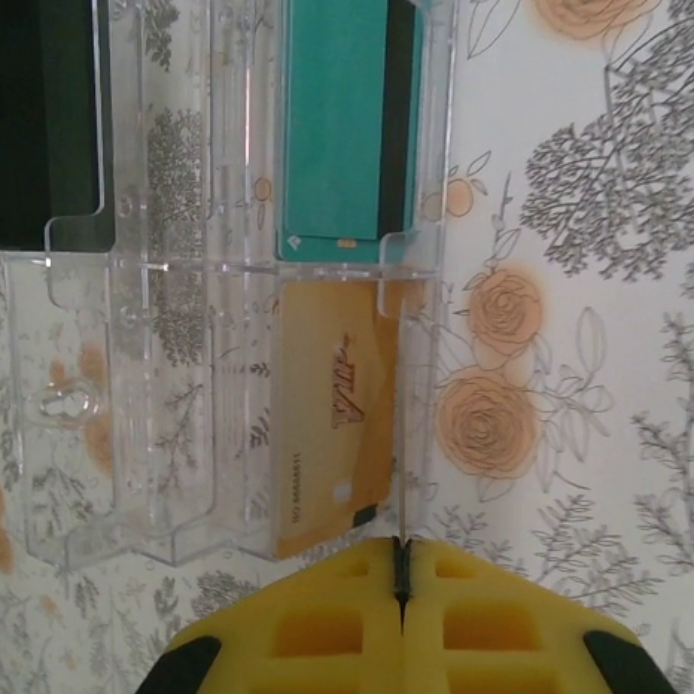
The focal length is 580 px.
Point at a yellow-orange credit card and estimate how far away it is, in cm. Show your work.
Pixel: (334, 417)
Edges: (329, 539), (340, 283)
Size in pixels = √((340 − 329)² + (539 − 283)²) = 256 px
Real size ≈ 9.2 cm
Distance from the camera = focal length × real size ÷ size in pixels = 580 × 9.2 ÷ 256 = 20.8 cm
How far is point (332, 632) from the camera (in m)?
0.071
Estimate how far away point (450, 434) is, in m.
0.216
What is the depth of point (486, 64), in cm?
19.0
